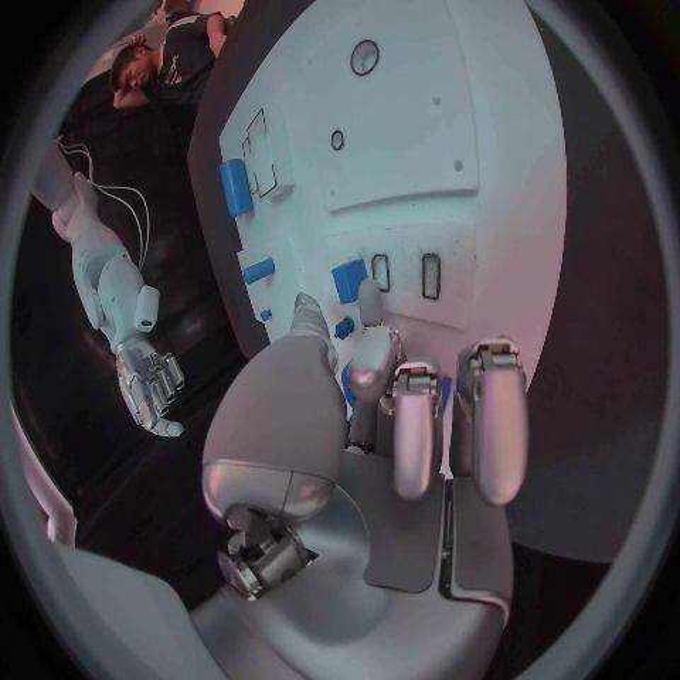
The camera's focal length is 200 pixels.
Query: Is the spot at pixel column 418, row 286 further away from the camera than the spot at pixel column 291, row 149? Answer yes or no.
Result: no
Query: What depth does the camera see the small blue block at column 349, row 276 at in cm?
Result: Depth: 13.3 centimeters.
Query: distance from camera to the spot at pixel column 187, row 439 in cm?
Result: It's about 68.8 centimeters away.
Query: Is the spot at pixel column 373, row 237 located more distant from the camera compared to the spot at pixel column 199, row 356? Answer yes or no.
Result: no
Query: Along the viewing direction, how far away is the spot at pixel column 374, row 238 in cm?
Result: I'd estimate 13.0 centimeters.
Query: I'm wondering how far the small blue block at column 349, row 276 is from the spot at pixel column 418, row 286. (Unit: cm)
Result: Somewhere around 4.9 centimeters.
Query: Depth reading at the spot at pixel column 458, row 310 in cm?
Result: Approximately 11.1 centimeters.
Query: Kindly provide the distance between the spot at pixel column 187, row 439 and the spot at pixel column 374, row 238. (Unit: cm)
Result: Straight line: 103.8 centimeters.
